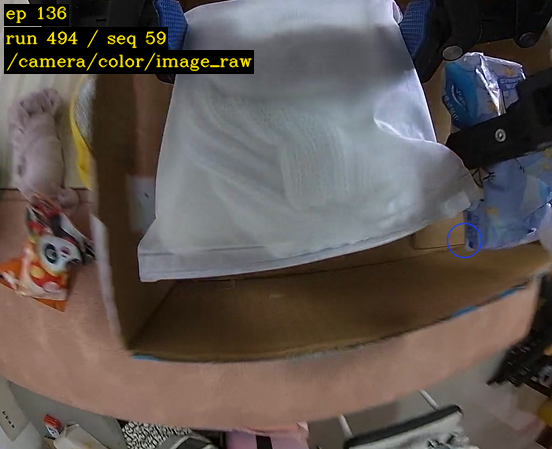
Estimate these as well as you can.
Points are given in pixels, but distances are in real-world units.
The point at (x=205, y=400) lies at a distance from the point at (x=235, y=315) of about 6 inches.
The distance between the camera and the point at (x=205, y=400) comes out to 9 inches.
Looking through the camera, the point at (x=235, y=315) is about 6 inches away.
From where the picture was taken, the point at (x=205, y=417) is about 9 inches away.
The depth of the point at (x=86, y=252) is 8 inches.
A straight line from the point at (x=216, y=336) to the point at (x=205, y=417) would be 7 inches long.
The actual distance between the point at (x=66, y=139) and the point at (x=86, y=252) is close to 4 inches.
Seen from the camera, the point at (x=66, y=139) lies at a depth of 8 inches.
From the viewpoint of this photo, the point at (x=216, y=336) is 5 inches away.
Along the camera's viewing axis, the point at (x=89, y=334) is 8 inches out.
